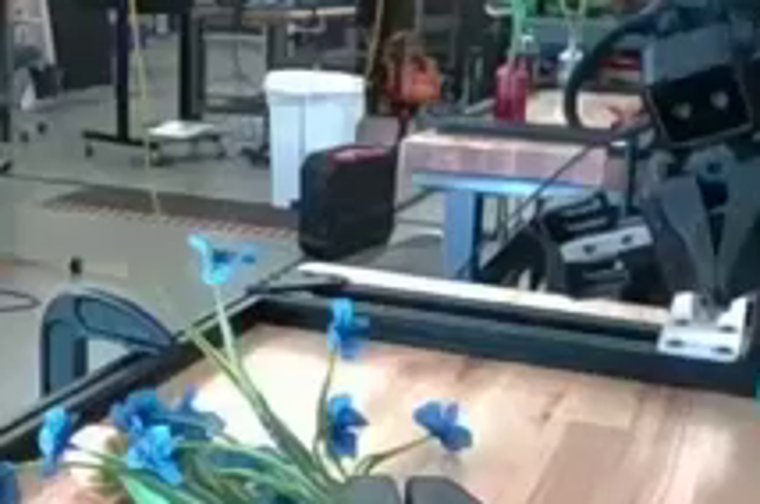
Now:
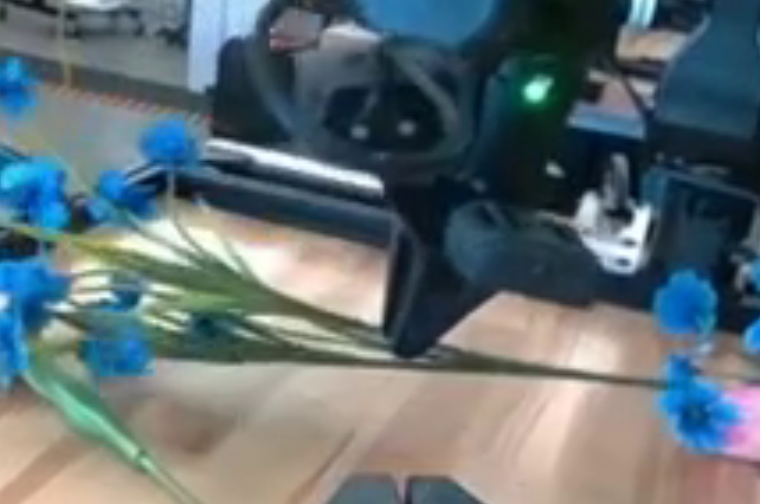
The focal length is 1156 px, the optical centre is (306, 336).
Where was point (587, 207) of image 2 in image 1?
[682, 298]
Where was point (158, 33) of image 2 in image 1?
[239, 154]
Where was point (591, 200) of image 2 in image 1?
[686, 291]
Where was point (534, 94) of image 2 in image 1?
moved
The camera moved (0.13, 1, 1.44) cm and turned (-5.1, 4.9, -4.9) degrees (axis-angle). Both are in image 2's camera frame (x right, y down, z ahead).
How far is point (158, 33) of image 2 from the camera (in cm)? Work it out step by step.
In image 1: (239, 154)
Lens distortion: small
Without the rotation = (239, 154) rotated by (5.1, -4.9, 4.9) degrees = (158, 35)
Shift in y = 35 − 33 = 2 px, too small to triangulate
Depth ≈ 528.5 cm
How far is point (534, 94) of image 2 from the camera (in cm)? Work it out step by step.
In image 1: it moved, so can't triangulate
Depth ≈ 42.6 cm
